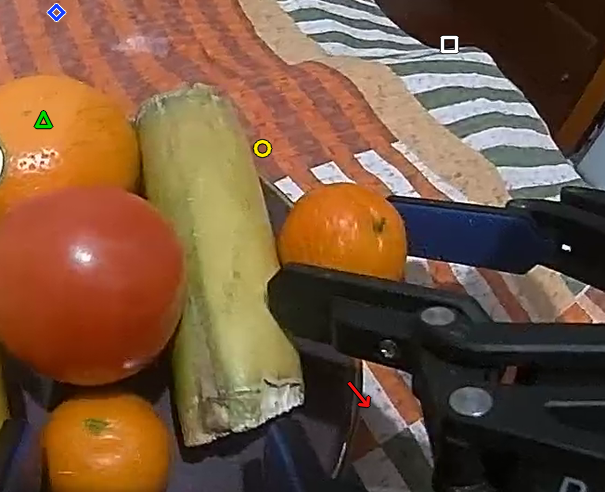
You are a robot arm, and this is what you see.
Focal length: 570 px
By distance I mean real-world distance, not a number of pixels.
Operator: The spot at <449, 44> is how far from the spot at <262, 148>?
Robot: The segment joining the spot at <262, 148> and the spot at <449, 44> has a length of 168.2 centimetres.
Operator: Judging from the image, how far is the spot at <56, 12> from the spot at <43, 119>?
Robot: The direct distance between the spot at <56, 12> and the spot at <43, 119> works out to 15.6 centimetres.
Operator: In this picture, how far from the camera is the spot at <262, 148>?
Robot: The spot at <262, 148> sits 23.4 centimetres from the camera.
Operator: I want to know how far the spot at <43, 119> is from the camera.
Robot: Judging by eye, the spot at <43, 119> is 14.9 centimetres from the camera.
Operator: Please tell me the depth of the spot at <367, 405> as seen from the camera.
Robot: The spot at <367, 405> appears at a camera distance of 17.3 centimetres.
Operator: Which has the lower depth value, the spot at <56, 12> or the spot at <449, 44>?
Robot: Between the spot at <56, 12> and the spot at <449, 44>, the one closer to the camera is the spot at <56, 12>.
